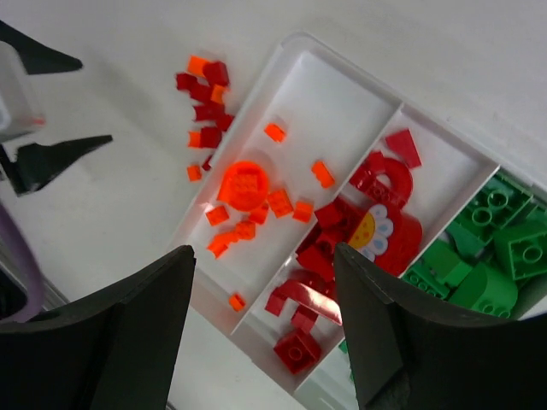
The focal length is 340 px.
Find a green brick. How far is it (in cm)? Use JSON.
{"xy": [487, 290], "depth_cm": 23.1}
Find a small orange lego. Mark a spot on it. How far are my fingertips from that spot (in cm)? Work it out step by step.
Where the fingertips would meet: pixel (263, 251), depth ≈ 14.9 cm
Small orange lego: pixel (278, 200), depth ≈ 30.9 cm
Forward = object depth − fingertip depth = 30.9 − 14.9 = 16.0 cm
Right of the fingertips ≈ 0.8 cm
Down from the fingertips ≈ -2.6 cm
Distance = √(forward² + right² + down²) = √(16.0² + 0.8² + (-2.6)²) = 16.2 cm
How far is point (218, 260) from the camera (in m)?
0.354
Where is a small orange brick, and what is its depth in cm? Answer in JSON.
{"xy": [217, 215], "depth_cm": 33.4}
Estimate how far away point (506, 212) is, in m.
0.245
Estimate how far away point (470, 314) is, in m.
0.070
